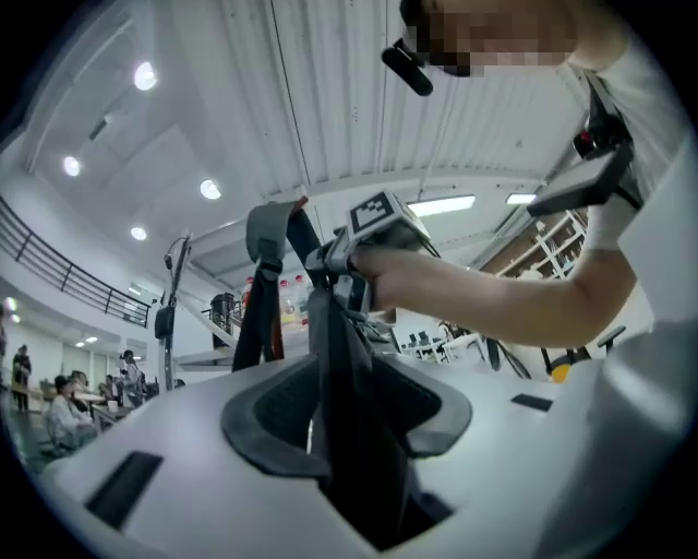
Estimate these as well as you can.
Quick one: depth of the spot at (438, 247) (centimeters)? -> 342.4 centimeters
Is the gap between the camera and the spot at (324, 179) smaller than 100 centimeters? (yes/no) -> no
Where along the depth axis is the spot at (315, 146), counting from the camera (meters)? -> 1.152 meters
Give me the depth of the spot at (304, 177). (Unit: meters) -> 1.373 meters
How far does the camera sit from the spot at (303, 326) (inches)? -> 17.5 inches
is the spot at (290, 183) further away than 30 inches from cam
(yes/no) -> yes
